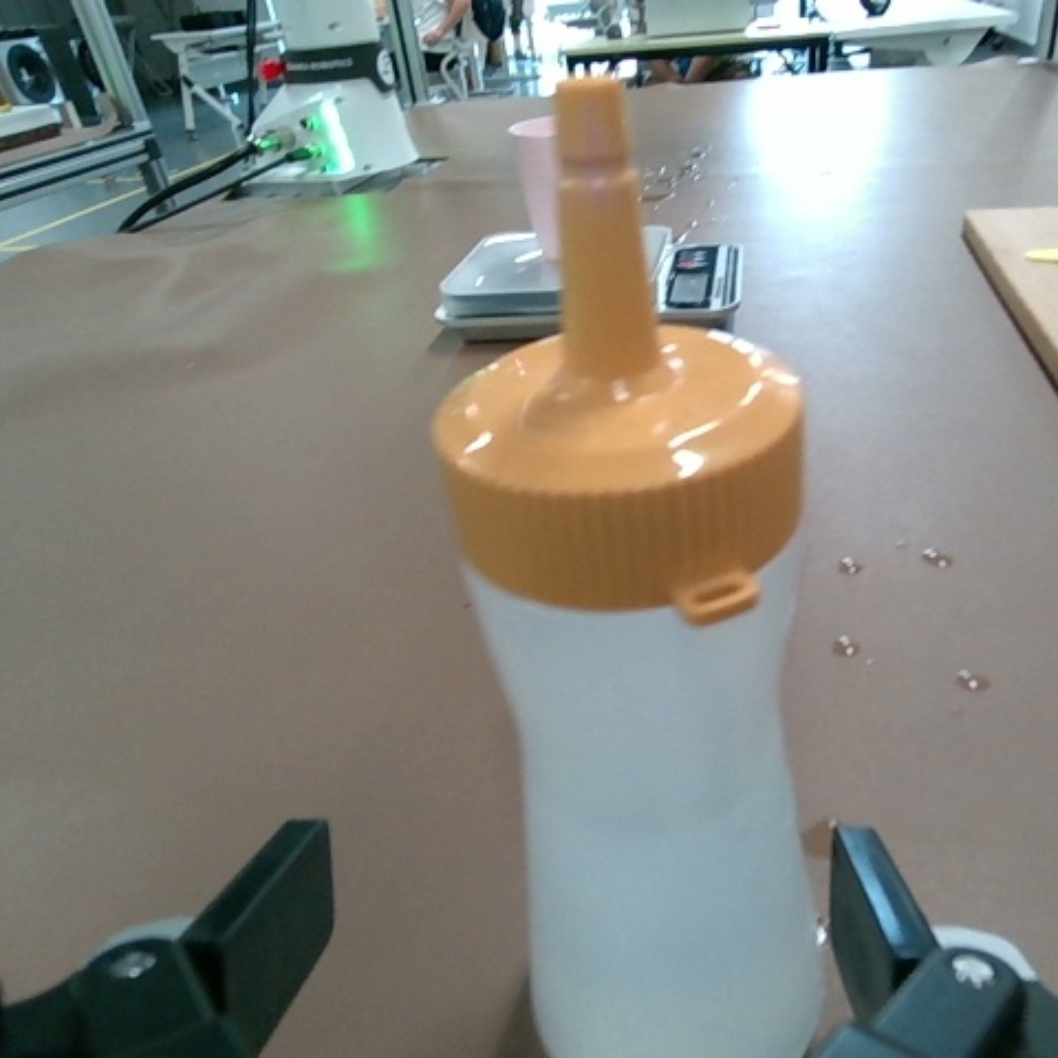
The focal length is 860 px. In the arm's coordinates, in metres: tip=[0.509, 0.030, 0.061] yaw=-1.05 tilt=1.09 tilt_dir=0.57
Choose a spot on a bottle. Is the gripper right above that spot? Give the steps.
Bottle: at (622, 457)
Where the gripper would land: (588, 843)
Error right in the image ≈ 0.016 m
Error up in the image ≈ -0.012 m, ignoring height (the point only appears above the landing spot because of the viewpoint)
Image right, in the arm's axes = (cos(yaw), sin(yaw)) = (cos(-1.05), sin(-1.05)) = (0.498, -0.867)
Image up, in the arm's axes = (-sin(yaw), cos(yaw)) = (0.867, 0.498)
Move = error right × image right + error up × image up = 0.016 × (0.498, -0.867) + (-0.012) × (0.867, 0.498) = (-0.002, -0.020) m
New position = tip + move = (0.509, 0.030) + (-0.002, -0.020) = (0.507, 0.010) m
Length of the move = √((-0.002)² + (-0.020)²) = 0.02010 m
Lined up (within 0.02 m)? 0.02010 ≥ 0.02, so no
